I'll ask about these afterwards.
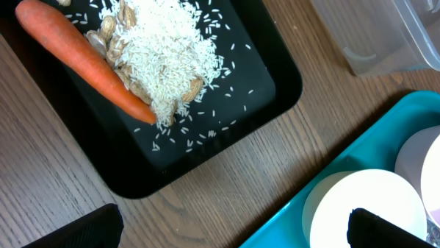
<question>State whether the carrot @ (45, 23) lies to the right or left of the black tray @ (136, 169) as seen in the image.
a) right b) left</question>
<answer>b</answer>
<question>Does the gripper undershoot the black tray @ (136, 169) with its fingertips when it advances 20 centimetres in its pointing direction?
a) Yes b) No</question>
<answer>b</answer>
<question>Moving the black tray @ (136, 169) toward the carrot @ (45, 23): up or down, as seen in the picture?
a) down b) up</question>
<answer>b</answer>
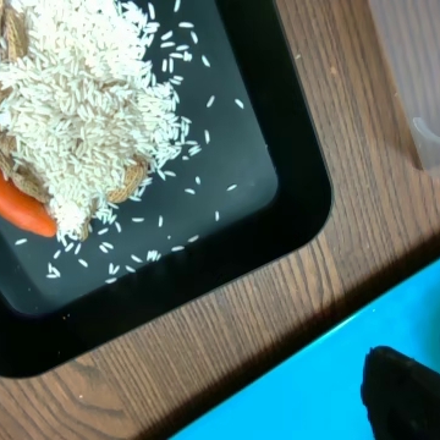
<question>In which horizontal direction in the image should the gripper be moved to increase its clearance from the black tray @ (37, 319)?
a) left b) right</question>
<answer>b</answer>
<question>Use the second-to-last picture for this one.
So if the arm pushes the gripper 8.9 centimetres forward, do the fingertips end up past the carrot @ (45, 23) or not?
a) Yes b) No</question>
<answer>b</answer>
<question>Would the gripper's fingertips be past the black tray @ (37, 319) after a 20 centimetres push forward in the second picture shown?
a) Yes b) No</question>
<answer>a</answer>
